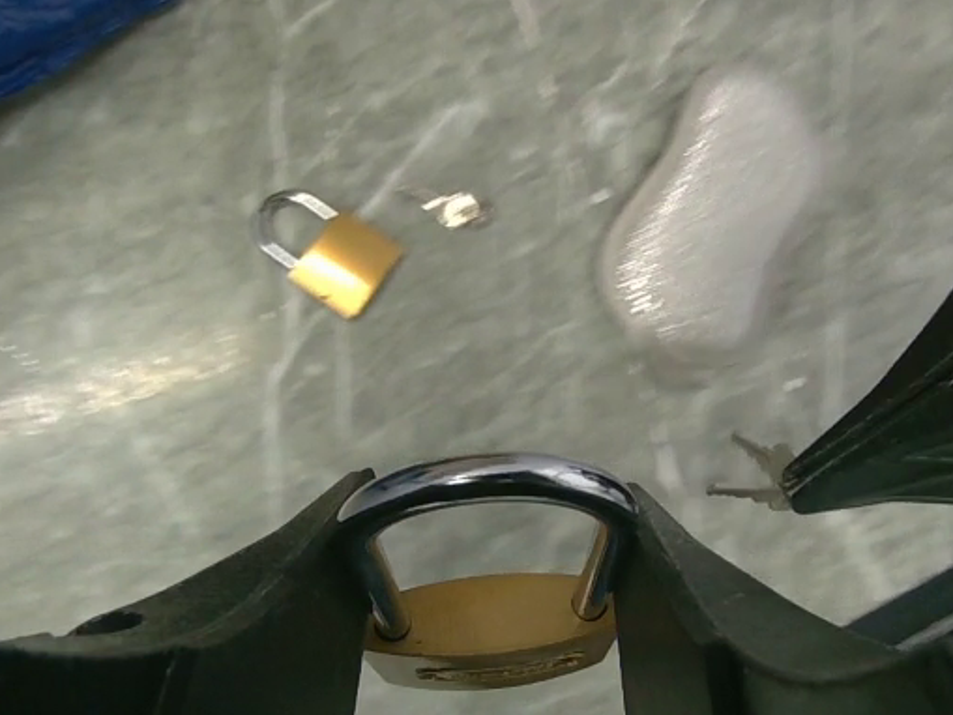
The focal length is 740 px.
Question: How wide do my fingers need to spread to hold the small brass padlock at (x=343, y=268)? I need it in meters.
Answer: About 0.036 m.

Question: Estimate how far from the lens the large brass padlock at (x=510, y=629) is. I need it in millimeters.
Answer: Somewhere near 146 mm.

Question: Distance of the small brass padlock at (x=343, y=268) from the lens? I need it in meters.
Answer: Around 0.303 m.

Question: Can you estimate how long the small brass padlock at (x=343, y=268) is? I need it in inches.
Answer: About 2.4 in, I think.

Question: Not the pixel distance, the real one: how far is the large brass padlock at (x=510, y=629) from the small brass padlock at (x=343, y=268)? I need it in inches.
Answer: Best guess: 7.9 in.

